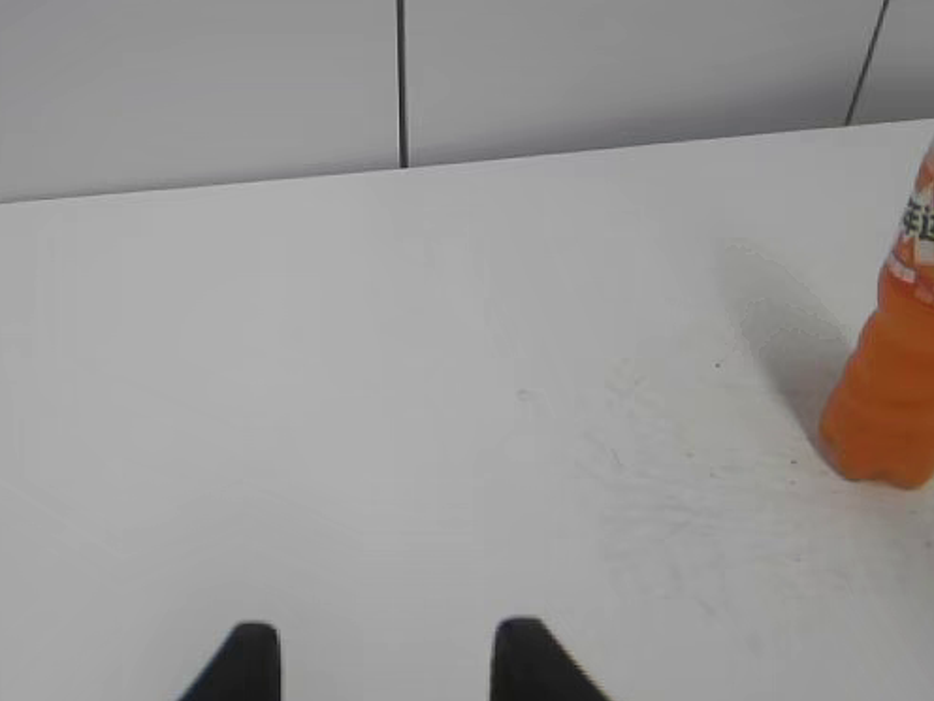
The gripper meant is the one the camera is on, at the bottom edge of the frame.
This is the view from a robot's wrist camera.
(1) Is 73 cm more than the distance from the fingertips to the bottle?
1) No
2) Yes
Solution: 2)
